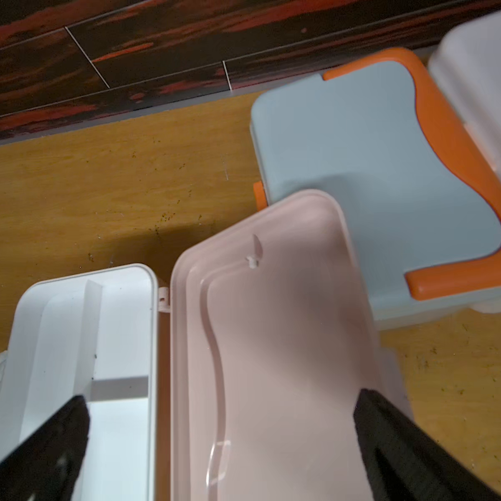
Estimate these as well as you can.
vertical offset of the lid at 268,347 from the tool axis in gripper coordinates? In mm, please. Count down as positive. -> 57
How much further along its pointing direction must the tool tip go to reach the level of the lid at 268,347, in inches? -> 3.3
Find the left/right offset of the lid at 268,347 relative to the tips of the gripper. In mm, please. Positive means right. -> 34
